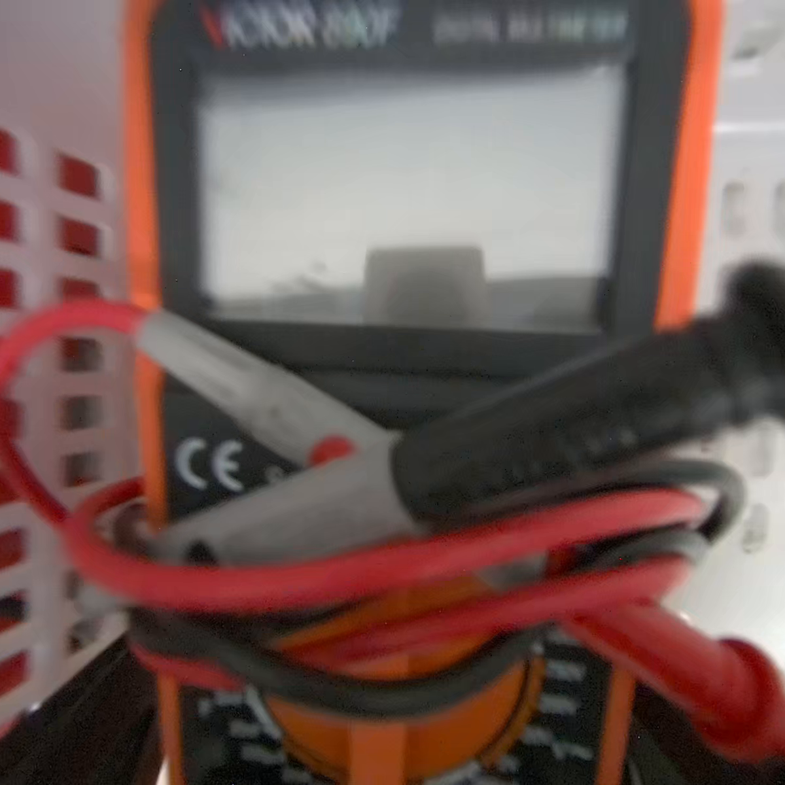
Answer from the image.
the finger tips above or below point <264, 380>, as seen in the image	below
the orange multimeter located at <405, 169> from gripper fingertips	9 centimeters
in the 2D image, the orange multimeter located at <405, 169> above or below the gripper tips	above
